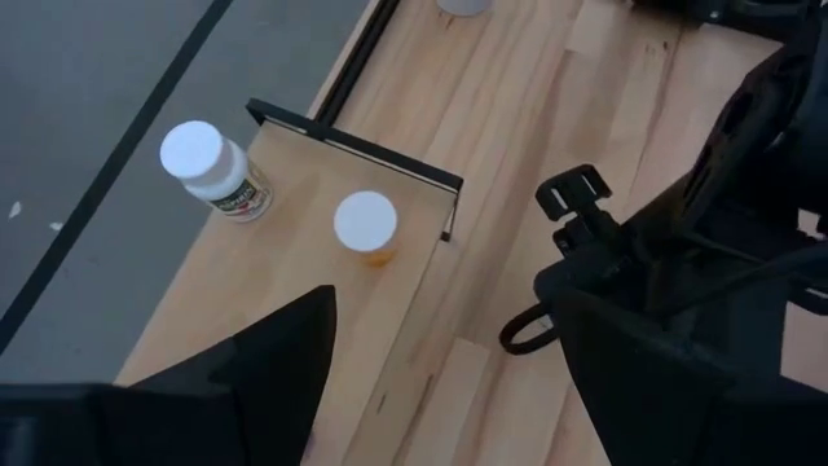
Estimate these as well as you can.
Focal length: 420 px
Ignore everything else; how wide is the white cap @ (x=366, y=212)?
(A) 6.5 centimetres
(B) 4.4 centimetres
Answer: (B)
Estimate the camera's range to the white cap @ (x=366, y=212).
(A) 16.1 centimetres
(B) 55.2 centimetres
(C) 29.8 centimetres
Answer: (C)
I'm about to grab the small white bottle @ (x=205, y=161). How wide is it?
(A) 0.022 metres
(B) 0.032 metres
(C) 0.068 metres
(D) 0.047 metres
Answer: (D)
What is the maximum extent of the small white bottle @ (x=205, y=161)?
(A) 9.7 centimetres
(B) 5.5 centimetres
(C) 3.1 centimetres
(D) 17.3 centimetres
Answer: (A)
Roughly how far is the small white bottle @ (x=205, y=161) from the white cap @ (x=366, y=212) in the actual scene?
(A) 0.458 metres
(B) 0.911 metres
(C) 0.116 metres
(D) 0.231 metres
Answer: (C)
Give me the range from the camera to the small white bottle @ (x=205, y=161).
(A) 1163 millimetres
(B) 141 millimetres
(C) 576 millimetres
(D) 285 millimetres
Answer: (D)
